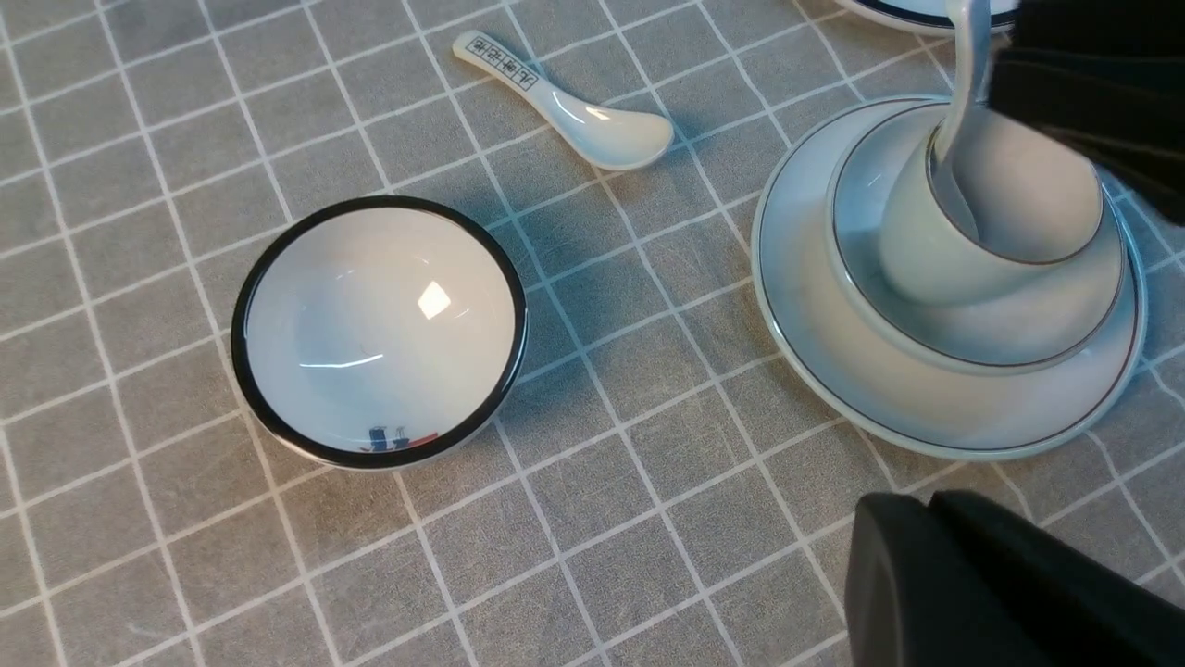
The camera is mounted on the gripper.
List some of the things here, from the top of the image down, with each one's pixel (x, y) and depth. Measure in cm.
- white ceramic spoon: [609, 139]; 40.7 cm
- white ceramic spoon: [943, 173]; 32.3 cm
- white ceramic cup: [1035, 203]; 33.6 cm
- white shallow bowl: [1048, 320]; 35.4 cm
- white shallow bowl: [377, 332]; 35.3 cm
- white plate: [905, 401]; 36.5 cm

